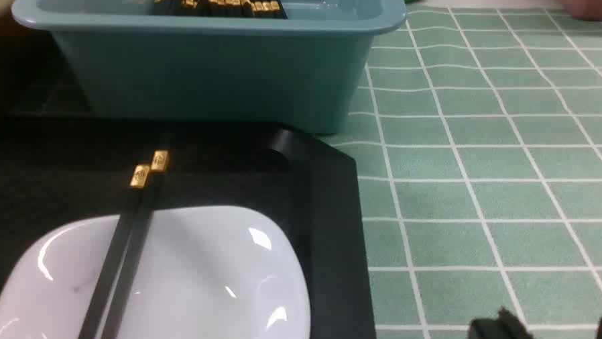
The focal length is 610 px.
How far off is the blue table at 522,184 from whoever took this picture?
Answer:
The blue table at 522,184 sits about 0.386 meters away.
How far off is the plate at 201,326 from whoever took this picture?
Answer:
The plate at 201,326 sits about 0.278 meters away.
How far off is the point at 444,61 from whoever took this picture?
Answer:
The point at 444,61 sits about 0.530 meters away.
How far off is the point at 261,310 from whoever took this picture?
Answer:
The point at 261,310 sits about 0.265 meters away.
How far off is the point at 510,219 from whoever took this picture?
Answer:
The point at 510,219 sits about 0.357 meters away.
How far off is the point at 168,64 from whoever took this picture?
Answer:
The point at 168,64 sits about 0.380 meters away.
